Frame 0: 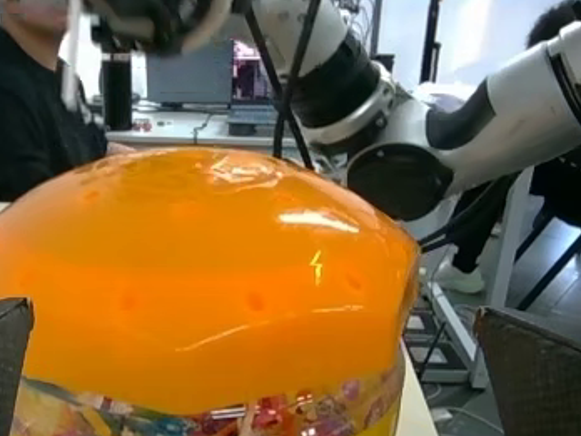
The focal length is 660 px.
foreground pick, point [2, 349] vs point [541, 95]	point [2, 349]
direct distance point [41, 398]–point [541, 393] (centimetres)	11.0
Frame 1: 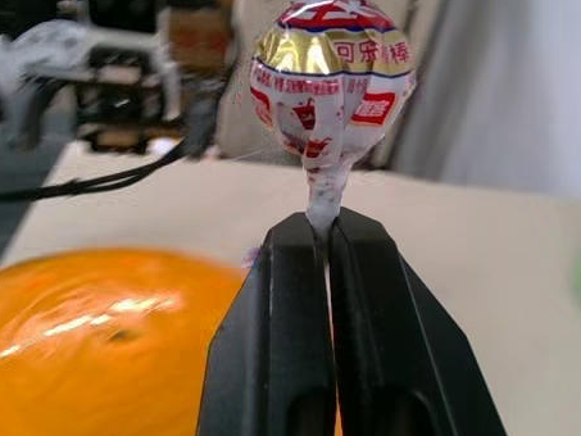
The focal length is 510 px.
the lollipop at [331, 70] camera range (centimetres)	8.6
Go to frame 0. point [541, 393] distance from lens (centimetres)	8.7
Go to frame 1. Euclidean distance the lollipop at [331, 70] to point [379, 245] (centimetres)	3.1
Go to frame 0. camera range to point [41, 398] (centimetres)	14.6
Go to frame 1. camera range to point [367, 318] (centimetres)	6.7
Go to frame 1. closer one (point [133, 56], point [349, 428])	point [349, 428]
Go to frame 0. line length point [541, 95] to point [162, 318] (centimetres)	34.4
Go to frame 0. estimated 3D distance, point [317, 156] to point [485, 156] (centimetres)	10.8
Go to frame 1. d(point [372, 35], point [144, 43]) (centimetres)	21.6
